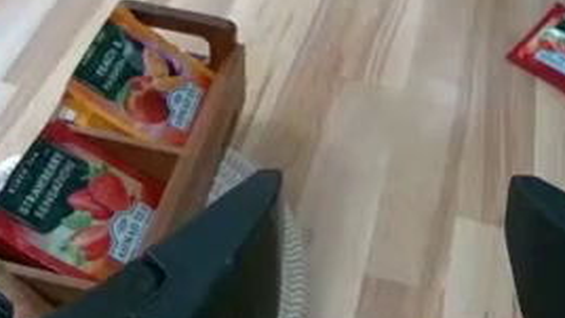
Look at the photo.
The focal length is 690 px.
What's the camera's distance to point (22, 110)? 429 millimeters
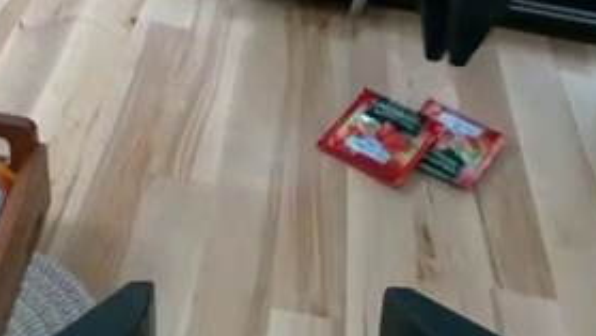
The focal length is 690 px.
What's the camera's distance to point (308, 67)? 562 millimeters
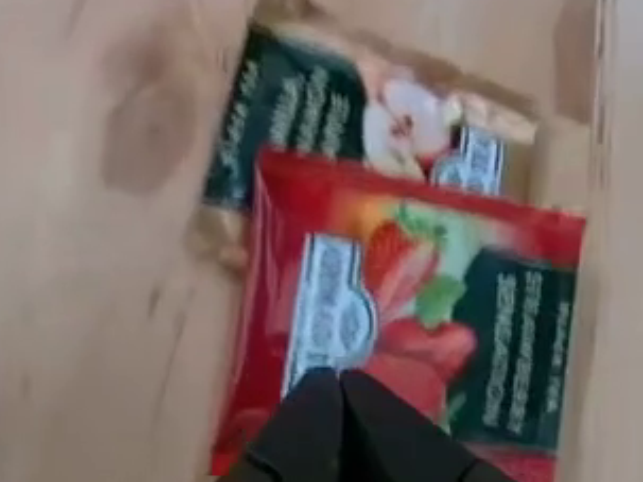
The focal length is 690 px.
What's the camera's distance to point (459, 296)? 147 millimeters
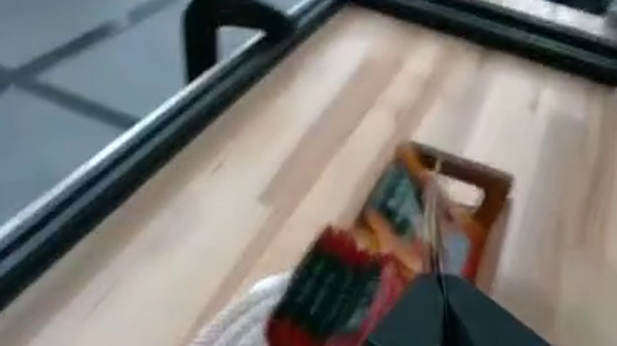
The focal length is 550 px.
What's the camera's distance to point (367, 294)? 227 millimeters
